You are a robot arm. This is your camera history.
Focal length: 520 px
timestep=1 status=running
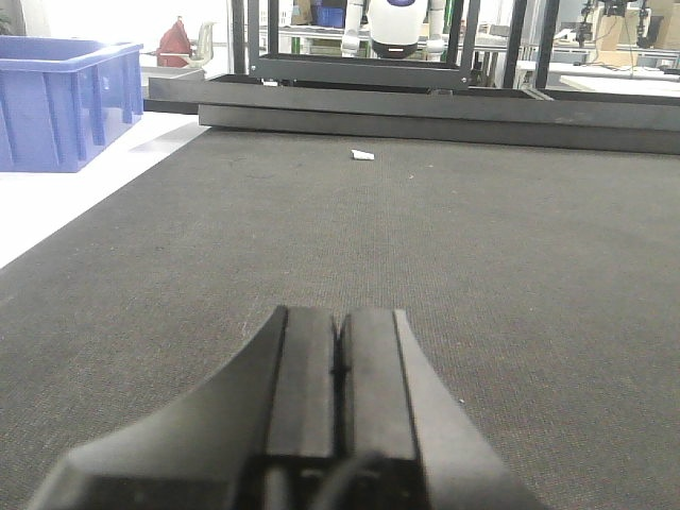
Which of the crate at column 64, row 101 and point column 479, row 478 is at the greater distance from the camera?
The crate at column 64, row 101
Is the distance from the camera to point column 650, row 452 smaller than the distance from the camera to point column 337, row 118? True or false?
True
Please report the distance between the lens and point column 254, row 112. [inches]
Approx. 36.5 inches
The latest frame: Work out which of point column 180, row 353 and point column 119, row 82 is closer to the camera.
Point column 180, row 353
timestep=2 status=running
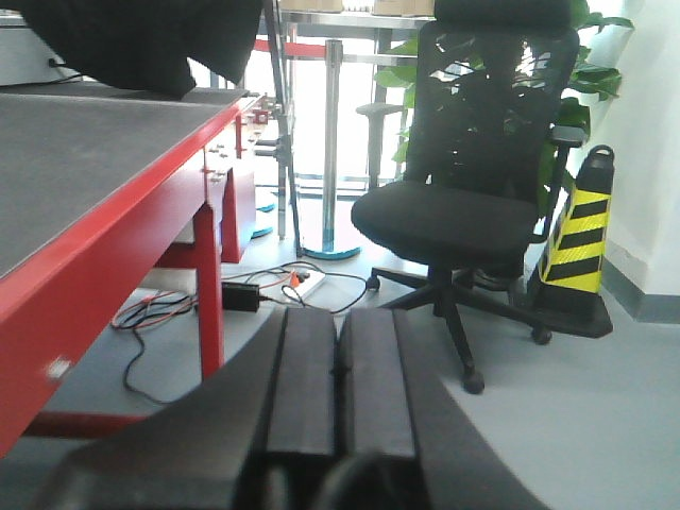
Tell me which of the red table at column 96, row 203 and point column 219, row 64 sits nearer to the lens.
The red table at column 96, row 203
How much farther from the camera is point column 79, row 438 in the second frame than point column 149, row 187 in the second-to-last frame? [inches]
17.3 inches
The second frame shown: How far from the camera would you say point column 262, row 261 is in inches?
Approx. 86.0 inches
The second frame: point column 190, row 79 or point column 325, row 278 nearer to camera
Point column 190, row 79
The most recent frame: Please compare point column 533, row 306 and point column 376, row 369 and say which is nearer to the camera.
Point column 376, row 369
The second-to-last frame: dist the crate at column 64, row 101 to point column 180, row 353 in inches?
Approx. 22.0 inches
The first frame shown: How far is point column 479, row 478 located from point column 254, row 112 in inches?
Approx. 35.6 inches
